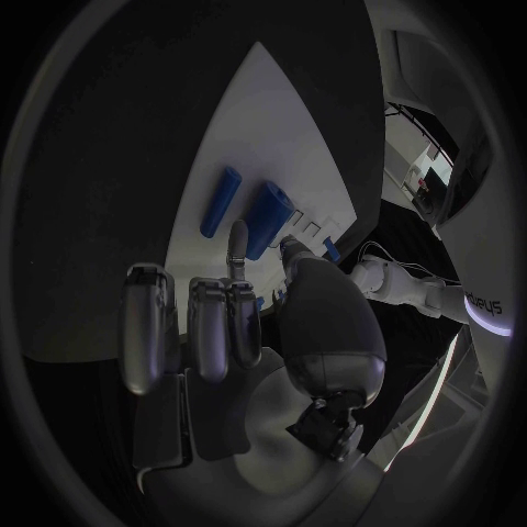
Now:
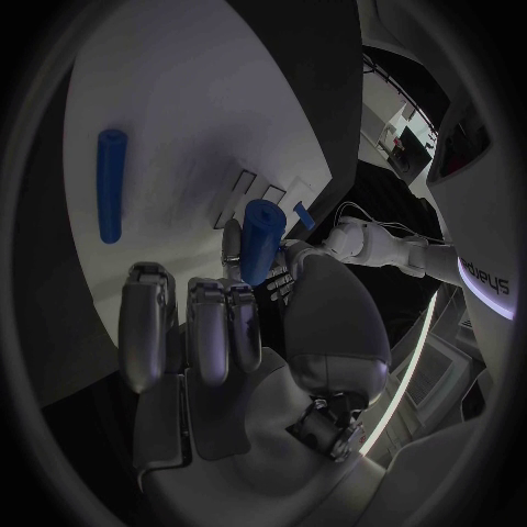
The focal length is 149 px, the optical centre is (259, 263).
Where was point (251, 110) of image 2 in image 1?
[306, 168]
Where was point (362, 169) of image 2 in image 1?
[388, 211]
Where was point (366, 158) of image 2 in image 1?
[391, 199]
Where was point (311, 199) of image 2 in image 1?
[338, 235]
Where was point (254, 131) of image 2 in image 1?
[305, 182]
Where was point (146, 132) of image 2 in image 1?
[245, 172]
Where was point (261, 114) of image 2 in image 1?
[311, 171]
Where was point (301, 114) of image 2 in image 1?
[336, 170]
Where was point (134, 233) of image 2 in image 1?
[214, 235]
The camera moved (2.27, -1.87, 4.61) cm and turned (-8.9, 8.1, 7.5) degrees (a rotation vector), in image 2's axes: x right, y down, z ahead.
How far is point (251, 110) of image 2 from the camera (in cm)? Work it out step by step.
Match in image 1: (306, 168)
Lens distortion: too large to triangulate
Estimated depth ≈ 8.2 cm
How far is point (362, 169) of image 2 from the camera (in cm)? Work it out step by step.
Match in image 1: (388, 211)
Lens distortion: too large to triangulate
Estimated depth ≈ 106.1 cm
